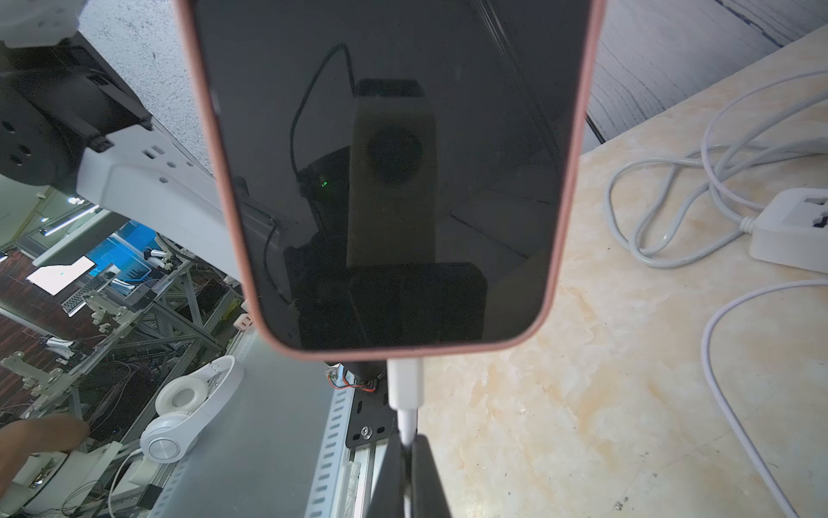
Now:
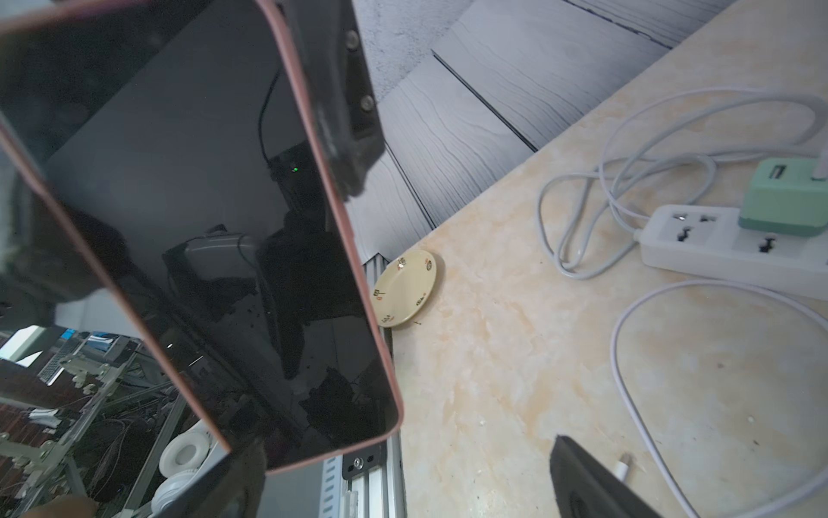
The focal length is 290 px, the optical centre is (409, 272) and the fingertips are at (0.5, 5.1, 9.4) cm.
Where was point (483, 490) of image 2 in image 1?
[517, 486]
